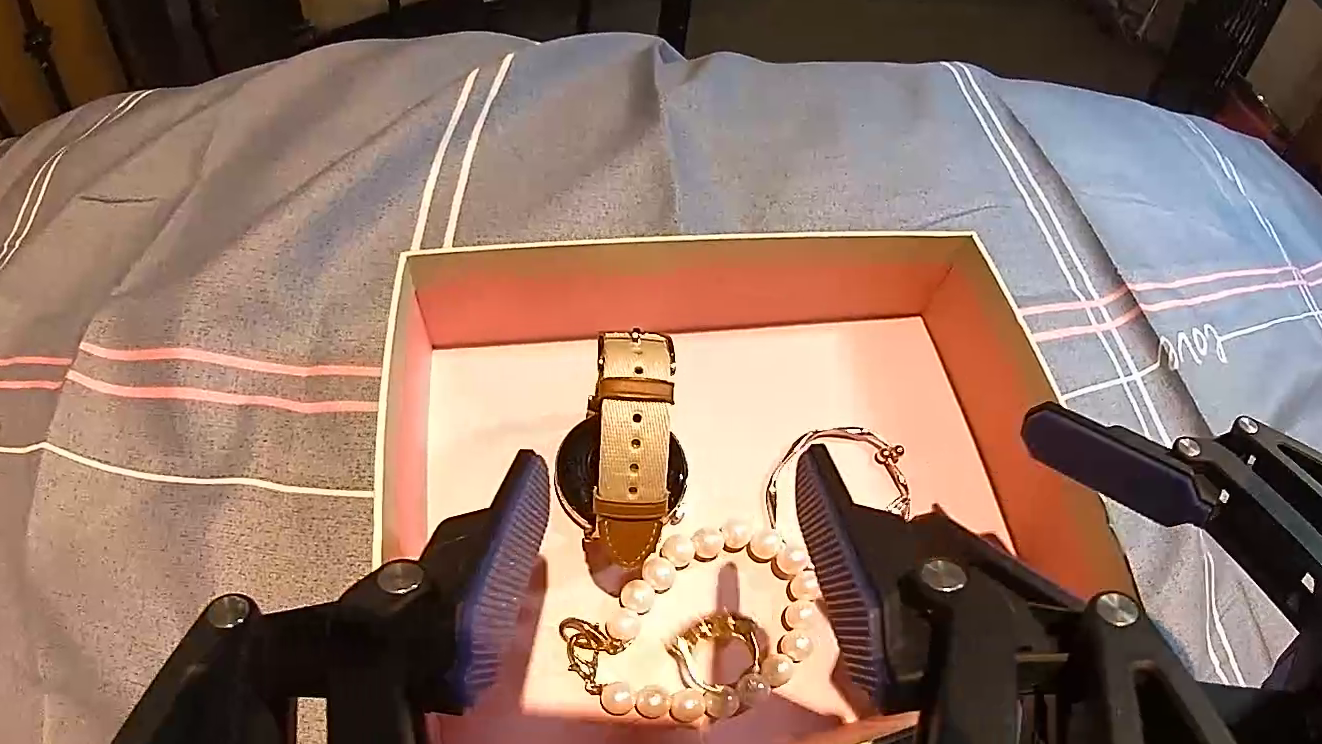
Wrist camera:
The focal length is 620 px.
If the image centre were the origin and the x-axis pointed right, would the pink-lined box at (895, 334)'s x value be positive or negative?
positive
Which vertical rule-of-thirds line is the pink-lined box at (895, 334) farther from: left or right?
left
